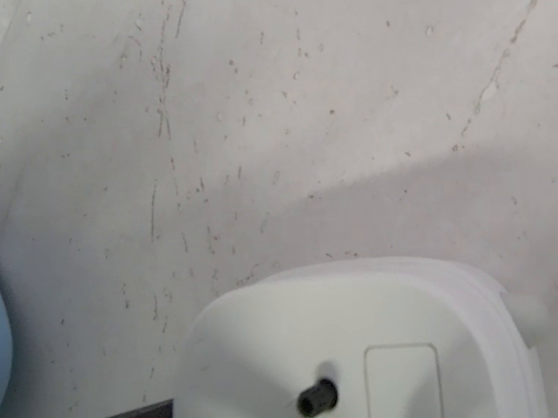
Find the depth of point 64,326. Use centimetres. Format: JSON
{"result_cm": 23.7}
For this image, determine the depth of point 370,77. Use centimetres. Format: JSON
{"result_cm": 15.1}
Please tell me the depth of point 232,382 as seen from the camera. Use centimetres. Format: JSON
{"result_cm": 12.8}
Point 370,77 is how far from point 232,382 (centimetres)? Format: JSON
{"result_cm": 9.0}
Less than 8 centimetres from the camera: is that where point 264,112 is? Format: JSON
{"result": false}
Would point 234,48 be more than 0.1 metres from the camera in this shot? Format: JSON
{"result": true}
